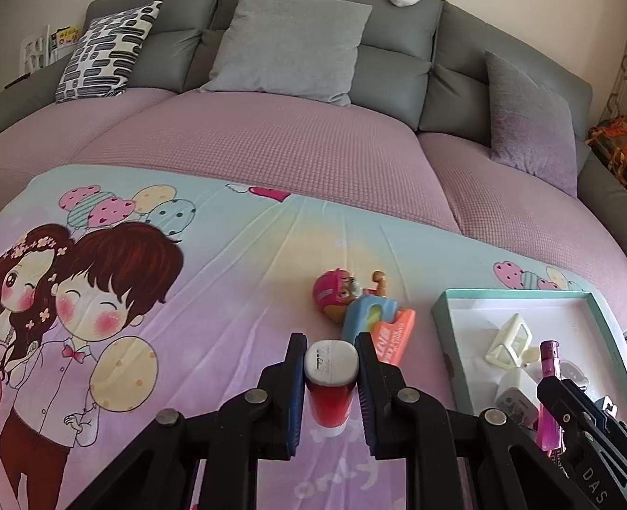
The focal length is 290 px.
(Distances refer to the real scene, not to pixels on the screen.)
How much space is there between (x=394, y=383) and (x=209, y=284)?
198 millimetres

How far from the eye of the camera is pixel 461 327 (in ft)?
0.818

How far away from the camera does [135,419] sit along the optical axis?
15.3 cm

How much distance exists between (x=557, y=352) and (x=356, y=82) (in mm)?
823

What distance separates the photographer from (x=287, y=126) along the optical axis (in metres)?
0.521

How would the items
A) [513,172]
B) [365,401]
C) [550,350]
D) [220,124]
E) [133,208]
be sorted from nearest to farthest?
1. [365,401]
2. [550,350]
3. [133,208]
4. [220,124]
5. [513,172]

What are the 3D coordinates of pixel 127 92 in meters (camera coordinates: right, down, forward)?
(-0.624, -0.545, 0.701)

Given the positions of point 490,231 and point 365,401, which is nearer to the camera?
point 365,401

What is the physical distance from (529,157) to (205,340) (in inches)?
35.54

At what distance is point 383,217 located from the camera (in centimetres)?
36.4

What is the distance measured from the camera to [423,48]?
746 millimetres

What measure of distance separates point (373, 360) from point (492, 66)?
994 millimetres

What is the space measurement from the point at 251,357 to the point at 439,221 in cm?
35.6

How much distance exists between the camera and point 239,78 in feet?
2.092

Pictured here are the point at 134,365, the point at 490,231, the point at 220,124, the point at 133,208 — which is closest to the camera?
the point at 134,365

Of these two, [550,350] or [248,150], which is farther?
[248,150]

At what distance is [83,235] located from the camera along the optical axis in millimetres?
249

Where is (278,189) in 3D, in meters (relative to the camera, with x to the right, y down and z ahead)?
(-0.049, -0.091, 0.394)

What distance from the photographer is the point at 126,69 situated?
670 millimetres

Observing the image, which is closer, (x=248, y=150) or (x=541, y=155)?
(x=248, y=150)

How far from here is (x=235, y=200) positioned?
1.101 ft

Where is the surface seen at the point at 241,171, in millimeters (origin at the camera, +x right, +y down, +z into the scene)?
(-106, -123, 406)

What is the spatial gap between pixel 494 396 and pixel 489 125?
33.23 inches
